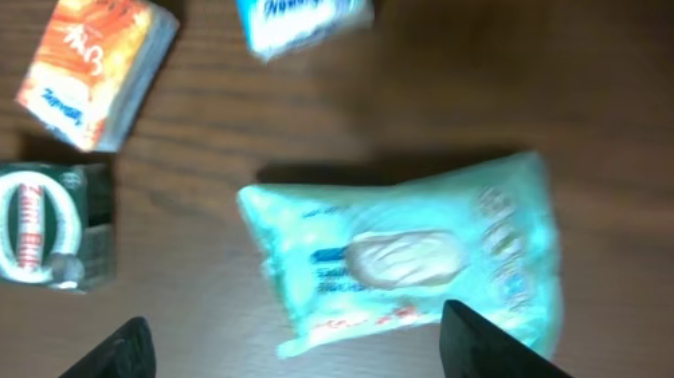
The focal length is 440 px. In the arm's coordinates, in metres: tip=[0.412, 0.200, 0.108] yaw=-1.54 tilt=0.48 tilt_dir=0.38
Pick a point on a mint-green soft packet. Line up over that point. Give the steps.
Mint-green soft packet: pixel (481, 203)
Where the gripper would land: (320, 279)
Error right in the picture ~ 0.060 m
Error up in the picture ~ 0.030 m
Picture right, in the arm's axes = (cos(yaw), sin(yaw)) = (cos(-1.54), sin(-1.54)) = (0.031, -1.000)
Picture up, in the arm's axes = (-sin(yaw), cos(yaw)) = (1.000, 0.031)
Move = error right * picture right + error up * picture up = 0.060 * (0.031, -1.000) + 0.030 * (1.000, 0.031) = (0.032, -0.059) m
New position = tip + move = (0.412, 0.200) + (0.032, -0.059) = (0.444, 0.141) m
Length of the move = sqrt(0.032**2 + (-0.059)**2) = 0.067 m
Lined up to begin with (within 0.02 m)? 0.067 >= 0.02, so no
